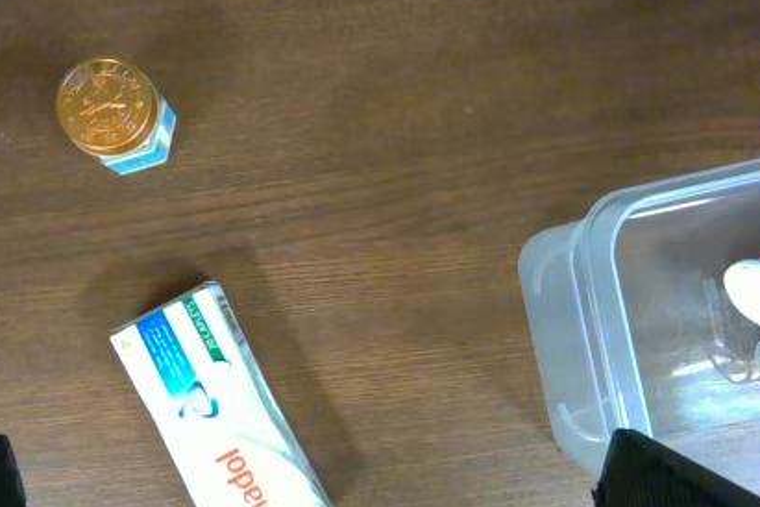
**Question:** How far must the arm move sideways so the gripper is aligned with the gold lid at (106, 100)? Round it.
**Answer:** 8 centimeters left

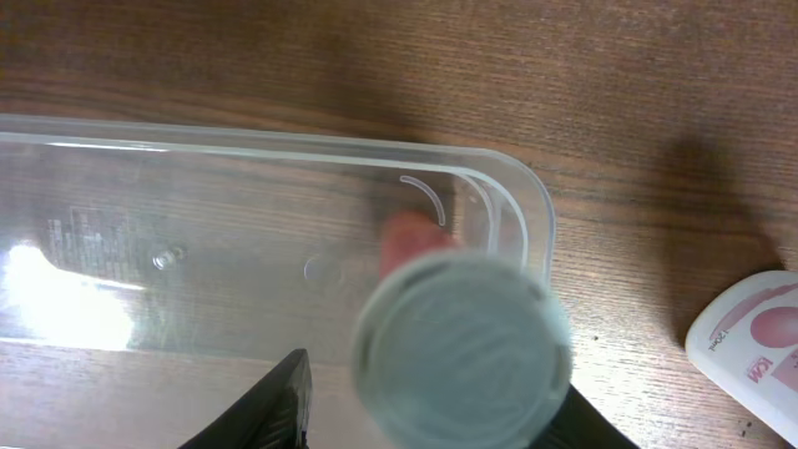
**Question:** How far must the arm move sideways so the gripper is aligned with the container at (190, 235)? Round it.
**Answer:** 11 centimeters left

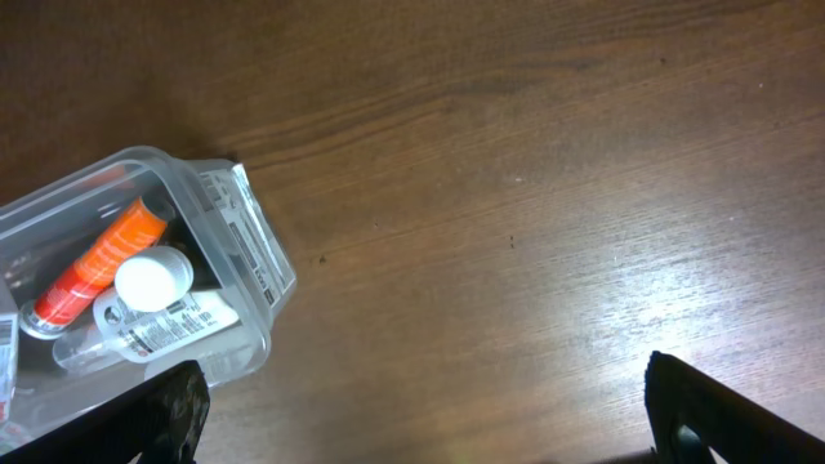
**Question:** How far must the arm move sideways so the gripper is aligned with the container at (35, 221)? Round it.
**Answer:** 22 centimeters left

